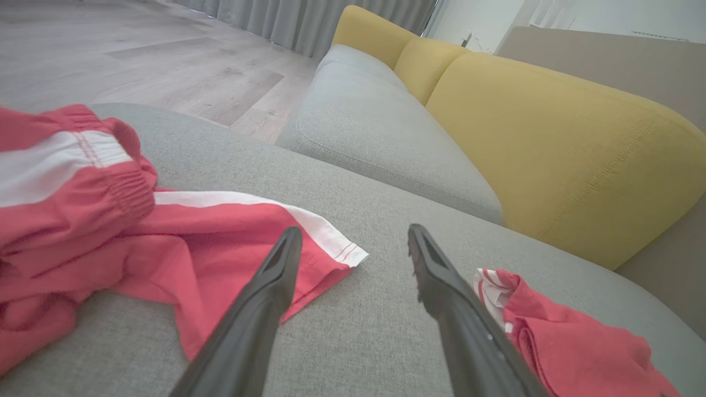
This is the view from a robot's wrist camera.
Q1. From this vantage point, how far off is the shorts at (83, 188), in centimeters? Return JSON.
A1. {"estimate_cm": 10.9}

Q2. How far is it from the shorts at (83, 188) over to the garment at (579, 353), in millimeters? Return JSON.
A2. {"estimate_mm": 315}

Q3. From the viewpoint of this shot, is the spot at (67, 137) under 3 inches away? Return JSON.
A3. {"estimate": false}

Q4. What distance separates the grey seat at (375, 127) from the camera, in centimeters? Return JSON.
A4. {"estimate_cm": 64.2}

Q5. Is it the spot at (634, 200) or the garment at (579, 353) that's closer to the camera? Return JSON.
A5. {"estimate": "garment at (579, 353)"}

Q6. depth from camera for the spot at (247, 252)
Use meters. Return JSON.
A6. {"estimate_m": 0.183}

